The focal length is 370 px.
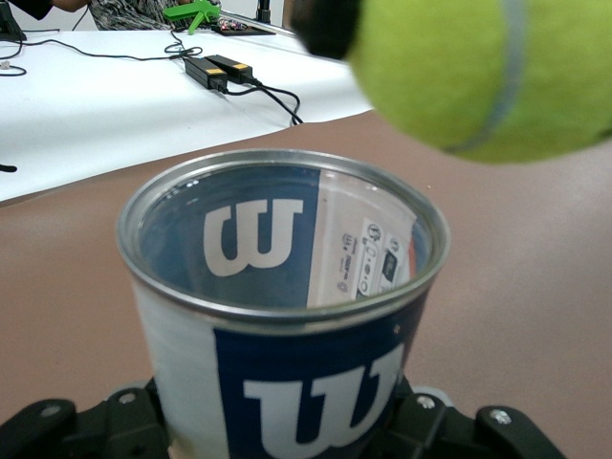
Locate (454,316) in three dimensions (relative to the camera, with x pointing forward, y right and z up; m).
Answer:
(0.349, 0.137, -0.079)

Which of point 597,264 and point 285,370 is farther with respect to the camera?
point 597,264

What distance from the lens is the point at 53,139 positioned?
49.9 centimetres

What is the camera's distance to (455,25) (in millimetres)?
85

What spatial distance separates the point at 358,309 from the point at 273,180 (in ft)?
0.221

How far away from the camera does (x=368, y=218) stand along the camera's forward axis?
0.124 meters

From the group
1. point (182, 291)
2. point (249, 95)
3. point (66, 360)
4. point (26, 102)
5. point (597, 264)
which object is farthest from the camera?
point (249, 95)

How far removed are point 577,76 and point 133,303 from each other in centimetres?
31.8

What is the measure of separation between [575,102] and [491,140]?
1.9 cm

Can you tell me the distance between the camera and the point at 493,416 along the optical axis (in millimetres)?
95

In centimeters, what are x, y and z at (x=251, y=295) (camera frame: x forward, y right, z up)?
(14.4, -2.2, -2.4)

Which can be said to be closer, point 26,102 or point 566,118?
point 566,118

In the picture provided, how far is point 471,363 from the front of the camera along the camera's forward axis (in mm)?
311

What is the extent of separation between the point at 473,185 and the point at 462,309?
0.263 meters

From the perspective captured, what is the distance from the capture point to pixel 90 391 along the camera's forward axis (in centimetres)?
24.9

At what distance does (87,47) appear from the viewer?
2.678ft

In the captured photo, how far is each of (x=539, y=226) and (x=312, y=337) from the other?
52.5 centimetres

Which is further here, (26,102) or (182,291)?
(26,102)

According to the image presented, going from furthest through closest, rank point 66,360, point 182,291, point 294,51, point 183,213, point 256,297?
1. point 294,51
2. point 66,360
3. point 256,297
4. point 183,213
5. point 182,291

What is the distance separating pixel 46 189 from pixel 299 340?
1.463 feet

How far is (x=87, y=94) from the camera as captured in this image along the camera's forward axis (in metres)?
0.627

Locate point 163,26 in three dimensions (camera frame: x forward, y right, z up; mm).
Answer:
(1152, -458, 650)

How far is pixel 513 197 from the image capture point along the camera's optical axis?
1.788 ft
